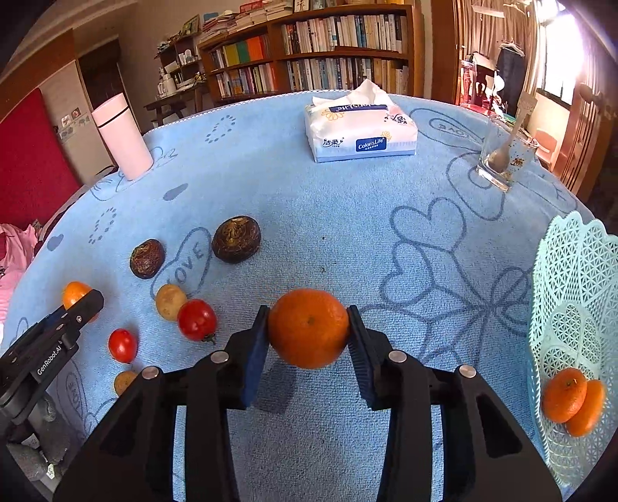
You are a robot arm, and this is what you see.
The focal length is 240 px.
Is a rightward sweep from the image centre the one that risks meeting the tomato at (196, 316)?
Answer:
No.
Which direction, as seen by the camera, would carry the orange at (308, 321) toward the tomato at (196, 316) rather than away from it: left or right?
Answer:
Left.
